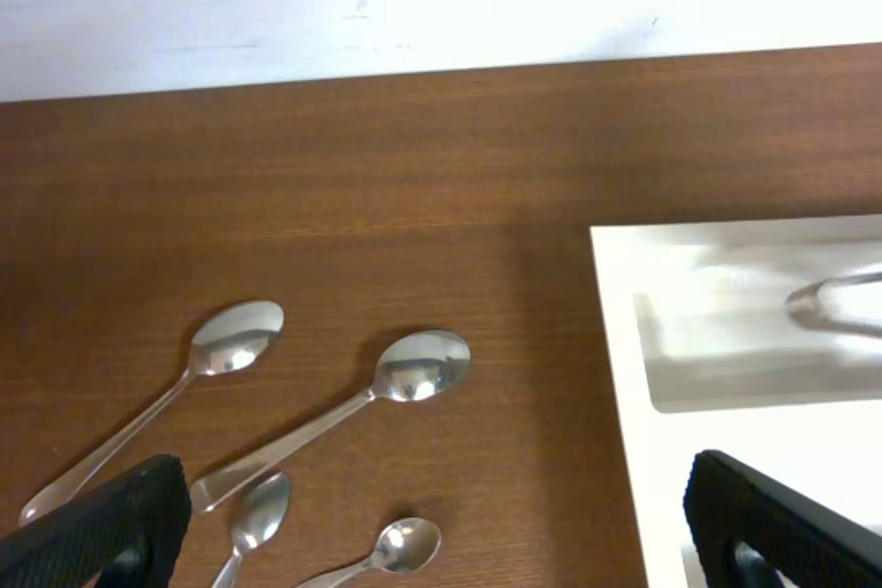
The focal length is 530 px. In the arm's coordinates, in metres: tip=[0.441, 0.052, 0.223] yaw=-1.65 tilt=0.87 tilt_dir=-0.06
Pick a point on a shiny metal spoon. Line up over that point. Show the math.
Shiny metal spoon: pixel (263, 507)
Where the gripper would land: (448, 514)
Gap right in the picture ≈ -0.107 m
Gap up in the picture ≈ 0.003 m
Picture right, in the arm's axes = (cos(yaw), sin(yaw)) = (cos(-1.65), sin(-1.65)) = (-0.079, -0.997)
Picture up, in the arm's axes = (-sin(yaw), cos(yaw)) = (0.997, -0.079)
Move = gap right × picture right + gap up × picture up = -0.107 × (-0.079, -0.997) + 0.003 × (0.997, -0.079) = (0.011, 0.106) m
Goal = tip + move = (0.441, 0.052) + (0.011, 0.106) = (0.452, 0.158) m
Distance to move = √(0.011² + 0.106²) = 0.107 m
Already lined up (within 0.02 m)? 0.107 ≥ 0.02, so no
